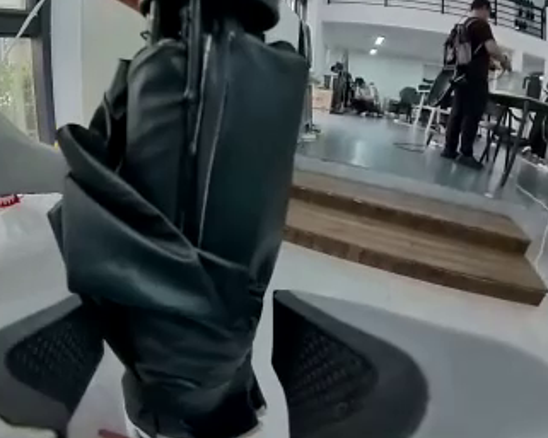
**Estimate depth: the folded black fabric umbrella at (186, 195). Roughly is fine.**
It's 6 cm away.

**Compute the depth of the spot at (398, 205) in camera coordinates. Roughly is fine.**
154 cm or so.

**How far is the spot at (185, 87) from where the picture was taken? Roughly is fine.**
The depth is 5 cm.

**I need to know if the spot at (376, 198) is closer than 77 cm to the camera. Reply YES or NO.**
NO.

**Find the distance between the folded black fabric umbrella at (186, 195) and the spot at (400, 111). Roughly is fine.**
It comes to 645 cm.

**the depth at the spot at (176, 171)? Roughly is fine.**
6 cm or so.

